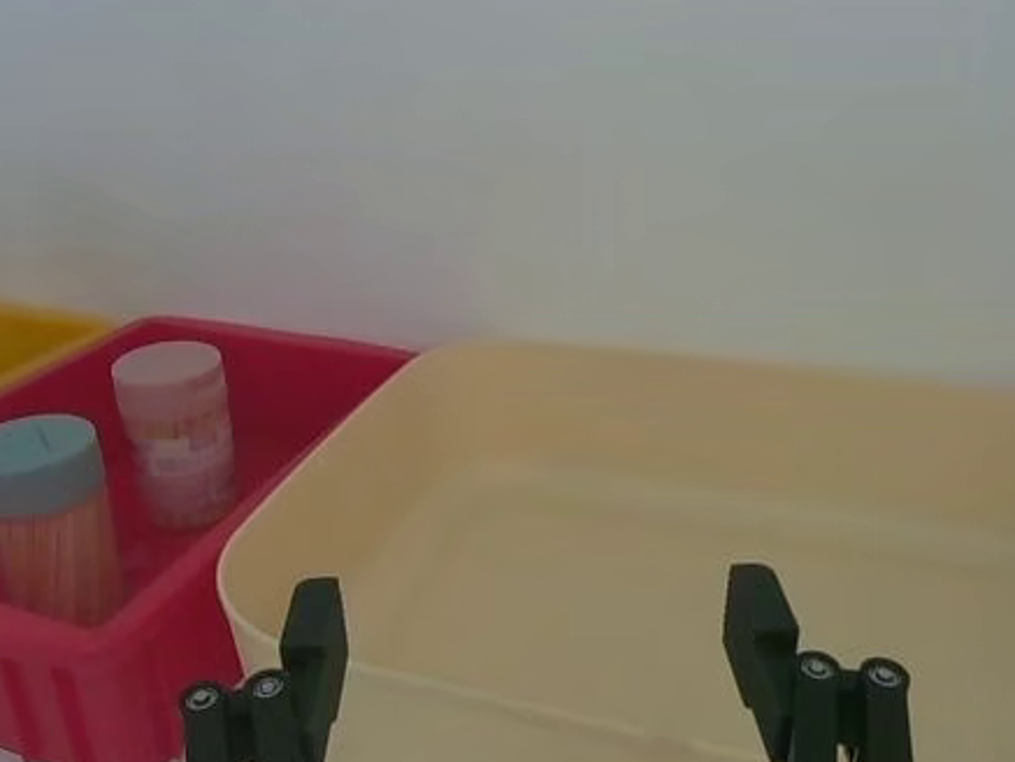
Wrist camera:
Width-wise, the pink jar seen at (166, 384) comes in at 1.8 in.
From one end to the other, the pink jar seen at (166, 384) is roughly 3.5 in.
